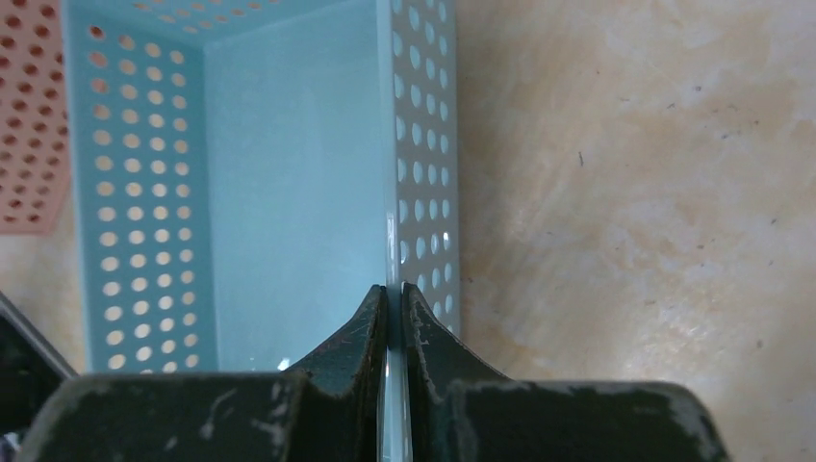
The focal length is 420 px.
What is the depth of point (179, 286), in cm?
25.1
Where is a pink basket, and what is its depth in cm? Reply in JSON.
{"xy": [35, 168], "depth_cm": 34.0}
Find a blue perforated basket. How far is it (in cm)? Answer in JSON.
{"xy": [265, 110], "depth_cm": 25.0}
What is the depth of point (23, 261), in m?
0.405
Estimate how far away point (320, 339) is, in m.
0.244
